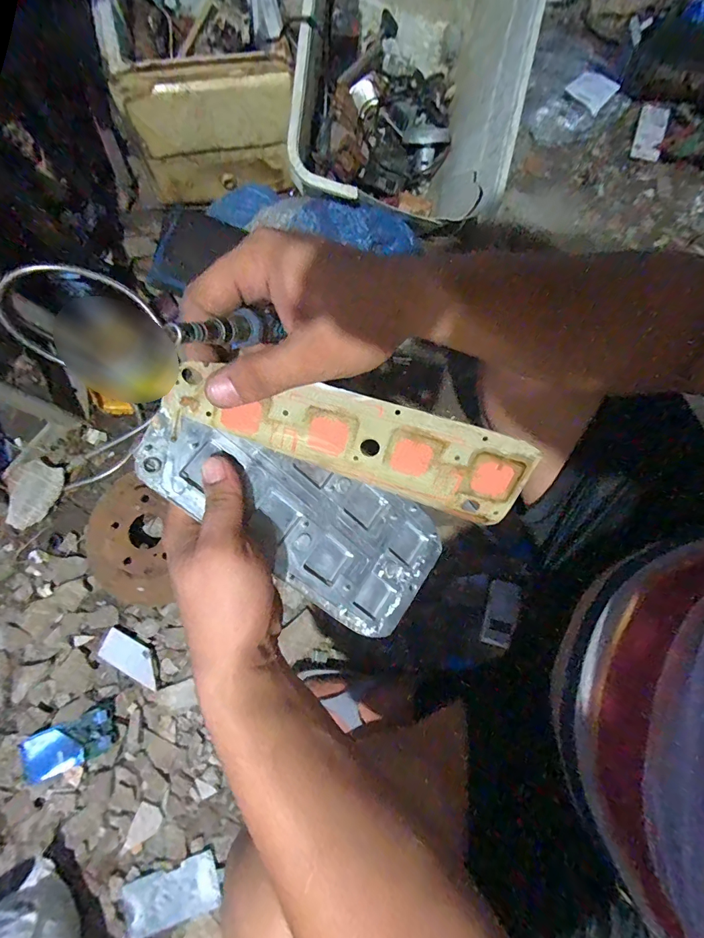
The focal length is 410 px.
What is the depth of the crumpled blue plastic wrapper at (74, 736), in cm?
66.7
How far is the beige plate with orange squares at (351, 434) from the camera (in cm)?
22.4
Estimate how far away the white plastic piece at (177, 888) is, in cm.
62.3
